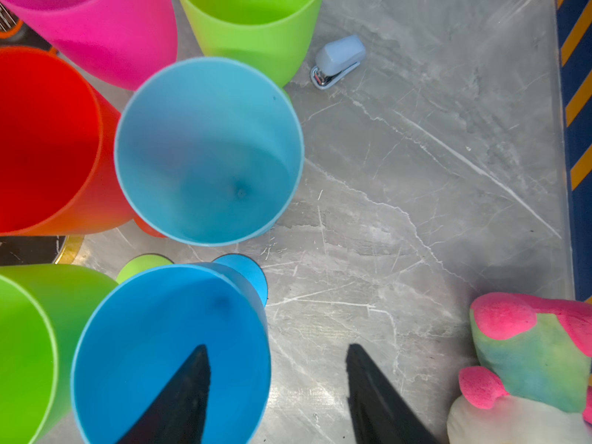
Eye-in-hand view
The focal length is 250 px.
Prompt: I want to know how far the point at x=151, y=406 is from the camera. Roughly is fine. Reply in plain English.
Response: From where the picture was taken, the point at x=151, y=406 is about 6 cm away.

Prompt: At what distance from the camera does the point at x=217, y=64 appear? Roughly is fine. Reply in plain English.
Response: Measured from the camera, the point at x=217, y=64 is 11 cm away.

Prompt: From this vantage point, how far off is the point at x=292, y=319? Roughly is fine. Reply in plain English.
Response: The estimated depth of the point at x=292, y=319 from the camera is 27 cm.

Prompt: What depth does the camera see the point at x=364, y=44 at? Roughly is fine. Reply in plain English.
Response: The photo places the point at x=364, y=44 at a depth of 30 cm.

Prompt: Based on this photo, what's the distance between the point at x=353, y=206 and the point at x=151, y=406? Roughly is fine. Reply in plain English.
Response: The distance from the point at x=353, y=206 to the point at x=151, y=406 is 25 cm.

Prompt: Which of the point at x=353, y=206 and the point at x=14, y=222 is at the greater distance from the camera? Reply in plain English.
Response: Between the point at x=353, y=206 and the point at x=14, y=222, the greater distance from the camera belongs to the point at x=353, y=206.

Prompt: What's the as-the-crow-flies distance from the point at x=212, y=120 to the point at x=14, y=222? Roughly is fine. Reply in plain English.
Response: The segment joining the point at x=212, y=120 and the point at x=14, y=222 has a length of 12 cm.

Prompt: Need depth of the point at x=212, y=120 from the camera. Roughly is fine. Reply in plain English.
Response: From the lens, the point at x=212, y=120 is about 15 cm away.

